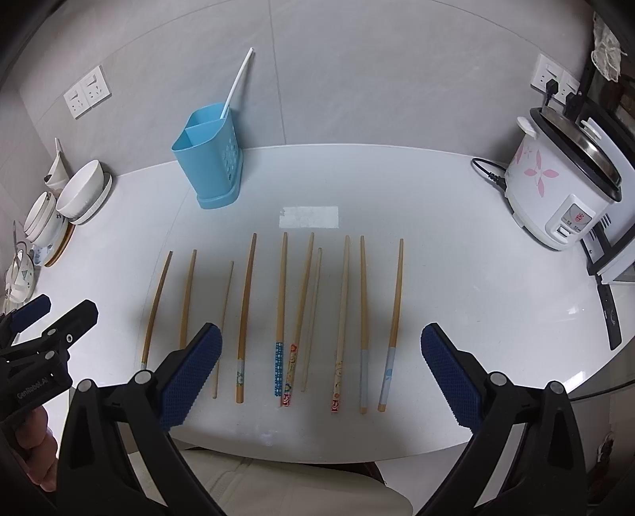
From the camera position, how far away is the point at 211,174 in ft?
1.097

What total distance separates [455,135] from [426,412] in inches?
20.61

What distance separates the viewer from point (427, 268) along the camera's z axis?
33.0cm

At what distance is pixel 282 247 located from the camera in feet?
1.141

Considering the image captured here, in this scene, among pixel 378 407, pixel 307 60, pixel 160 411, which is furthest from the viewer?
pixel 307 60

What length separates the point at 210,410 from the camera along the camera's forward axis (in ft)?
0.766

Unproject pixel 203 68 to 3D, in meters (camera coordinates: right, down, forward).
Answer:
(-0.219, -0.346, 0.300)

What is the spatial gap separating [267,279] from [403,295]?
0.184 m

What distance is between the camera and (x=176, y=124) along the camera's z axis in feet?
1.304

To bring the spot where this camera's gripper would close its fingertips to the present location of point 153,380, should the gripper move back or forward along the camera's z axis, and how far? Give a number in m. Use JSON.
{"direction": "back", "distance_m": 0.072}

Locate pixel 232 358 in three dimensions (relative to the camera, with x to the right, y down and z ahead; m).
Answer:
(-0.112, 0.123, 0.270)

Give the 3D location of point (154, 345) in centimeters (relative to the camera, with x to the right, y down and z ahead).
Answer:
(-24.0, 12.2, 27.2)

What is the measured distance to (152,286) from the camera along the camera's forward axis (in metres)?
0.318

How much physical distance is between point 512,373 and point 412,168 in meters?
0.407

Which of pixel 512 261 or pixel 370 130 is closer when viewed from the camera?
pixel 512 261

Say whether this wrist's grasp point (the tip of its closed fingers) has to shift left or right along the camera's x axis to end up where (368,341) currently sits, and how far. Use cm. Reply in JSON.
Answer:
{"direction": "right", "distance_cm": 5.3}

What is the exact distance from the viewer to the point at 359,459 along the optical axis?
0.678 feet

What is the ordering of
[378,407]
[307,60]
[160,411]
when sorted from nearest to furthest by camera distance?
[160,411], [378,407], [307,60]

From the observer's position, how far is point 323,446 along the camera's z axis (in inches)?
8.53

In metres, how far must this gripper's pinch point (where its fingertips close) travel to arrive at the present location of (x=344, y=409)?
0.176

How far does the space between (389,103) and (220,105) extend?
0.319 meters

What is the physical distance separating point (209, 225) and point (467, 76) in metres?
0.550

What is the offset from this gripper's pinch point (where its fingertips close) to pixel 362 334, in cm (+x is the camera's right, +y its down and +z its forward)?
(4.7, 5.6, 15.7)

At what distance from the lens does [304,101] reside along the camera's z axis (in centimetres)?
38.8

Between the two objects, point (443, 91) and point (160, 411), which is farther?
point (443, 91)

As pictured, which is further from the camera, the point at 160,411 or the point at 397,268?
the point at 397,268

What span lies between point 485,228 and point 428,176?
150mm
